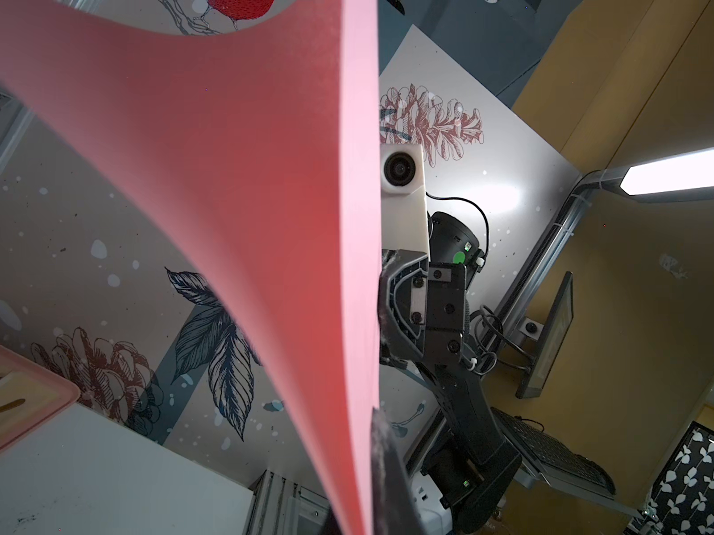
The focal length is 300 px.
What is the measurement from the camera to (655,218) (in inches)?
30.16

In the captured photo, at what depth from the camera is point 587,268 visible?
2.504ft

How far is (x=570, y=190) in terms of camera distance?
26.79 inches

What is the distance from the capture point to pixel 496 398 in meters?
0.766

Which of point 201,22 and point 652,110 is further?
point 652,110

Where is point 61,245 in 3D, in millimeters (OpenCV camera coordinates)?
(-563, -40, 596)

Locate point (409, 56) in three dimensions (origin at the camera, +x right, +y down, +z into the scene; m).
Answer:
(0.111, -0.410, 0.613)

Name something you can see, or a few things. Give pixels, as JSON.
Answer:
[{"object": "paper", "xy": [266, 208]}]

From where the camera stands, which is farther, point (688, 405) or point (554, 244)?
point (688, 405)

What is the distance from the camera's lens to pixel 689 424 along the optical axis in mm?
850

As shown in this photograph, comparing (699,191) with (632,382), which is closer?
(699,191)

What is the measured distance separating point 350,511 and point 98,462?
0.662 metres

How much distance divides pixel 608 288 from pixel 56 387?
4.060 ft

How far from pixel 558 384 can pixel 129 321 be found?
1030mm

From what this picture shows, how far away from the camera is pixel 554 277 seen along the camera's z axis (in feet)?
2.361

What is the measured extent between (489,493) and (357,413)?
0.465m

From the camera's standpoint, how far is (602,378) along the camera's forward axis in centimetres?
80.3

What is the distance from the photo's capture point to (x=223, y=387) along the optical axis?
0.660 meters
